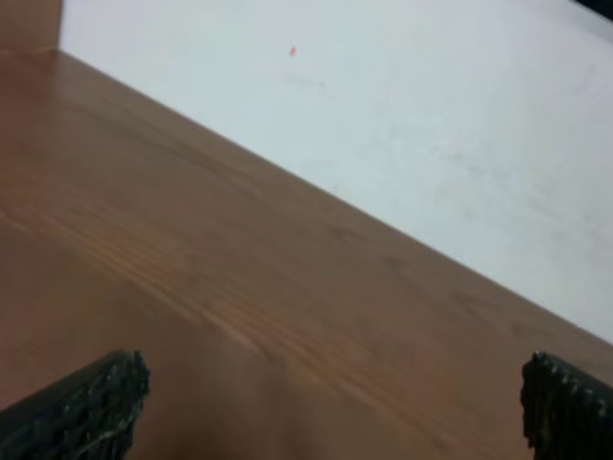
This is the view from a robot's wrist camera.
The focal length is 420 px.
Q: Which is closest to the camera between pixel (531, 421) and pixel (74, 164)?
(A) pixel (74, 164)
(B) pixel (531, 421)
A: (B) pixel (531, 421)
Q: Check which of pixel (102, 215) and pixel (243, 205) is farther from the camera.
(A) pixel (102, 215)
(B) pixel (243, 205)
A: (B) pixel (243, 205)
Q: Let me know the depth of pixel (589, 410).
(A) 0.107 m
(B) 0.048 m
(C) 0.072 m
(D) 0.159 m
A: (C) 0.072 m
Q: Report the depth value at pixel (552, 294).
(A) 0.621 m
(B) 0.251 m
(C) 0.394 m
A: (A) 0.621 m
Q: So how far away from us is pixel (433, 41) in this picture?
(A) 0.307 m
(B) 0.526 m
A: (B) 0.526 m
